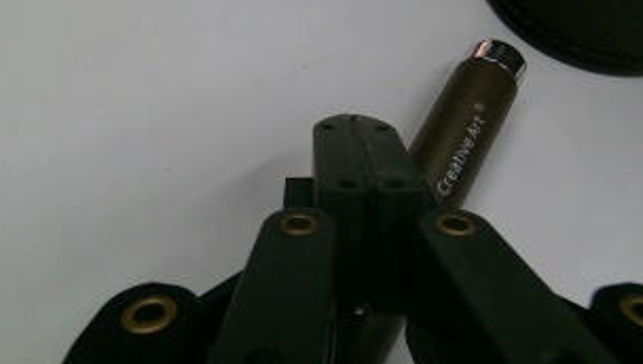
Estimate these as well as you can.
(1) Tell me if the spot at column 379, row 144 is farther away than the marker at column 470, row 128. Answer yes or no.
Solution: No
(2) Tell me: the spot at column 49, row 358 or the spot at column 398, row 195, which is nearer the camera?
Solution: spot at column 398, row 195
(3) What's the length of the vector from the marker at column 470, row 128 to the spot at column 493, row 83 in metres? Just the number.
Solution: 0.020
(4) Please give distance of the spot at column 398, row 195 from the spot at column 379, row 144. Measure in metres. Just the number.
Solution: 0.018
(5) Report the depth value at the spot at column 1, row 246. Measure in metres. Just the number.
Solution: 0.116
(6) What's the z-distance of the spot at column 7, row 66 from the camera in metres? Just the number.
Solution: 0.141
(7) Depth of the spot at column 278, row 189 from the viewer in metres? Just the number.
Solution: 0.126
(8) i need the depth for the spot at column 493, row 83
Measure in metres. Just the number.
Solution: 0.121
